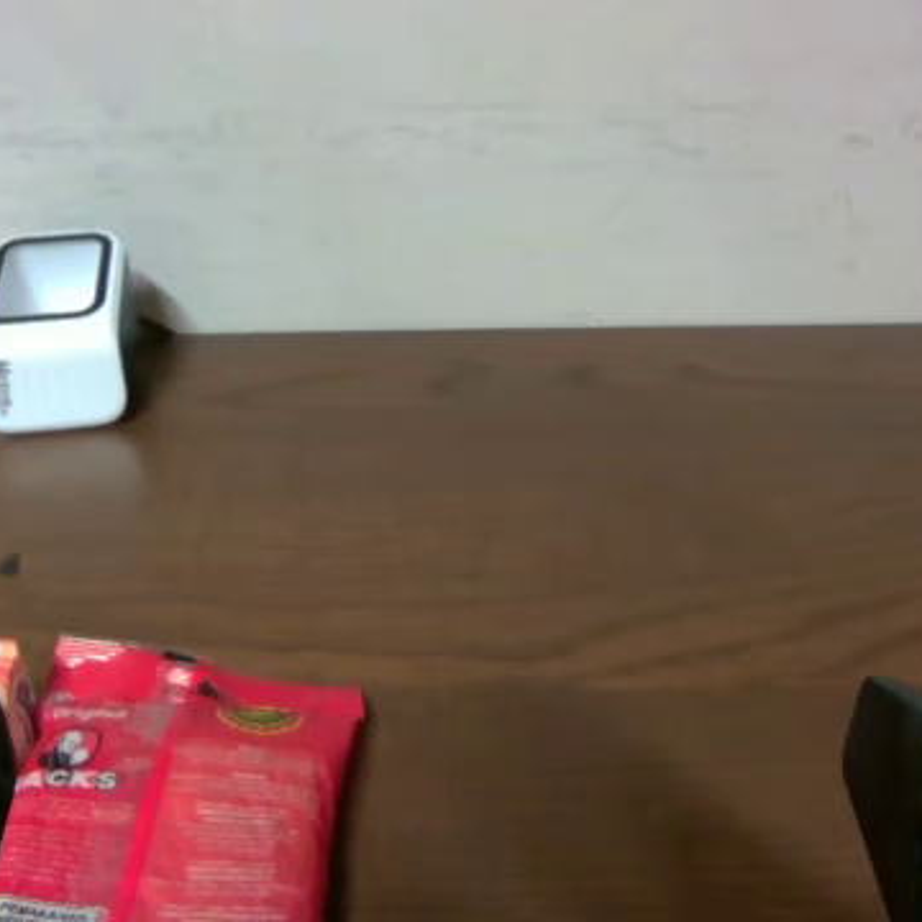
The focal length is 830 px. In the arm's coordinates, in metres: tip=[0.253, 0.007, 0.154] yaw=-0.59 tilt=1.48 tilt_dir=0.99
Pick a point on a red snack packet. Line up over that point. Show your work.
Red snack packet: at (180, 779)
Going straight down, the gripper lands: below the picture
Offset right in the picture ≈ -0.075 m
Offset up in the picture ≈ 0.098 m
Picture right, in the arm's axes = (cos(yaw), sin(yaw)) = (cos(-0.59), sin(-0.59)) = (0.831, -0.556)
Picture up, in the arm's axes = (-sin(yaw), cos(yaw)) = (0.556, 0.831)
Move = offset right × picture right + offset up × picture up = -0.075 × (0.831, -0.556) + 0.098 × (0.556, 0.831) = (-0.008, 0.123) m
New position = tip + move = (0.253, 0.007) + (-0.008, 0.123) = (0.245, 0.130) m
Distance to move = √((-0.008)² + 0.123²) = 0.123 m
Lined up to begin with (within 0.02 m)? 0.123 ≥ 0.02, so no
